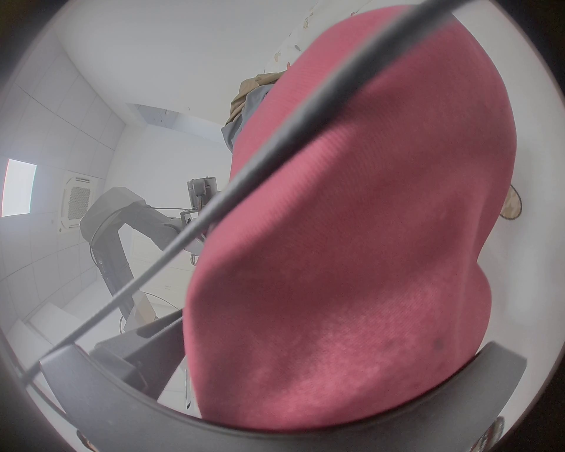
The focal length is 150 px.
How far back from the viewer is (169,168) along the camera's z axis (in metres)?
2.454

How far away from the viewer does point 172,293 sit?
2.333 meters

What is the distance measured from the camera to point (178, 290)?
93.95 inches

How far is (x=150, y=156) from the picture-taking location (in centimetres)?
224.1

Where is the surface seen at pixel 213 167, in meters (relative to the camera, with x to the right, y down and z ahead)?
(-1.429, -1.222, 2.918)

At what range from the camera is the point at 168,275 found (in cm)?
232.1

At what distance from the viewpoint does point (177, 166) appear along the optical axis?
2.542 metres

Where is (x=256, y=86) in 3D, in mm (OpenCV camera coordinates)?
(-89, -486, 409)

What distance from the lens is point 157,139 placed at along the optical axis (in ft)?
7.567

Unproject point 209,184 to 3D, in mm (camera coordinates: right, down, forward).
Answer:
(-126, -73, 249)

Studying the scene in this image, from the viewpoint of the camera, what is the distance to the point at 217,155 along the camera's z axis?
116.50 inches

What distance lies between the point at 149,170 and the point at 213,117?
1743 mm

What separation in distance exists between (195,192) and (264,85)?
1.444 feet

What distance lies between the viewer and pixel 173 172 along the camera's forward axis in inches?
98.49
